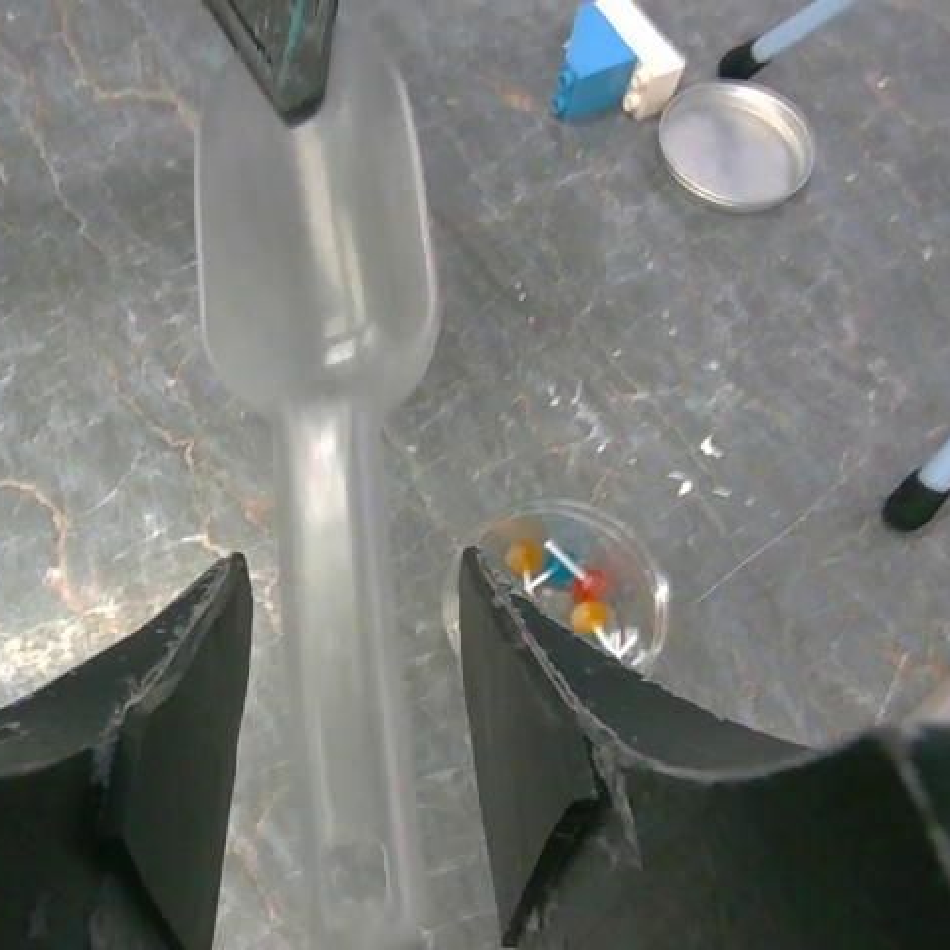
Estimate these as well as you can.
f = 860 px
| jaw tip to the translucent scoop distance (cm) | 9.9 |
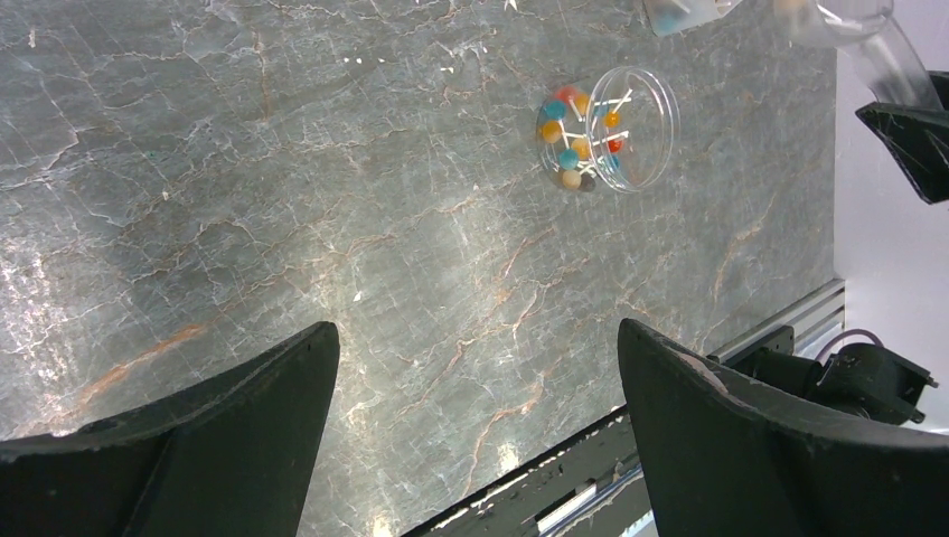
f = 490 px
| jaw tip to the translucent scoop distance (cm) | 29.9 |
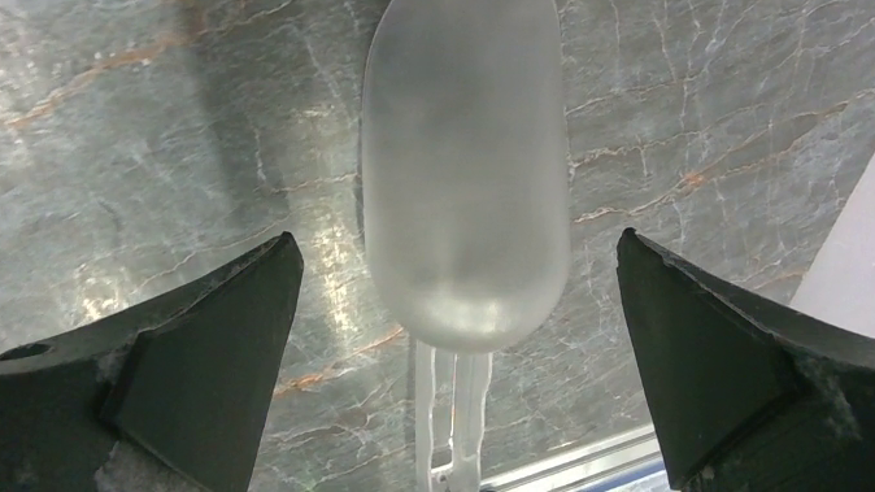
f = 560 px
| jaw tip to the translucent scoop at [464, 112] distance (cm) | 3.8 |
